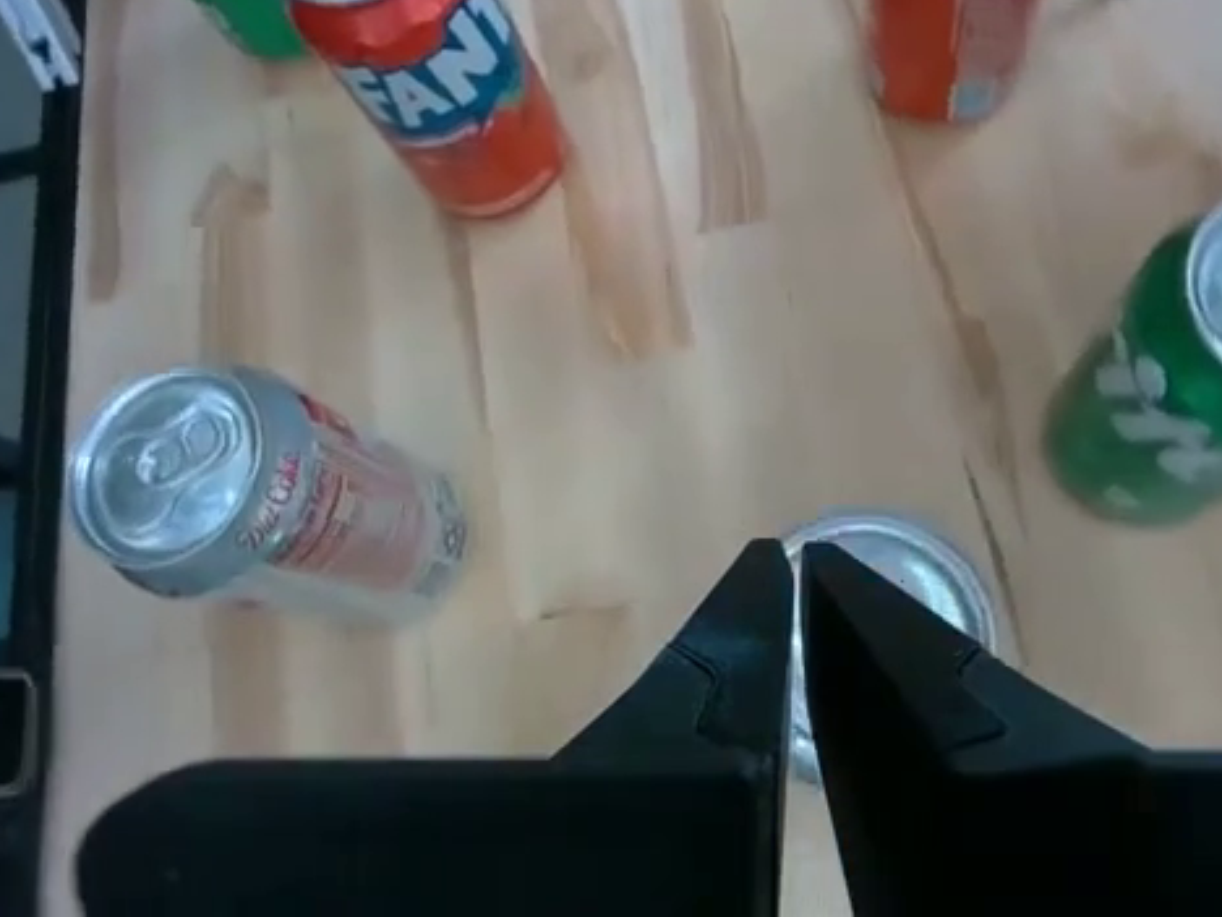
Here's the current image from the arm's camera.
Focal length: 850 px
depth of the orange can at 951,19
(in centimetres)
approx. 29.2 cm

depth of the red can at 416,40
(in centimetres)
approx. 26.8 cm

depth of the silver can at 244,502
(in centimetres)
approx. 21.4 cm

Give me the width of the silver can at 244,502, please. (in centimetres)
approx. 6.1 cm

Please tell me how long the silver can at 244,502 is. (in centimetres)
approx. 11.9 cm

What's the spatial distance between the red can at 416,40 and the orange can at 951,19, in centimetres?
approx. 17.9 cm

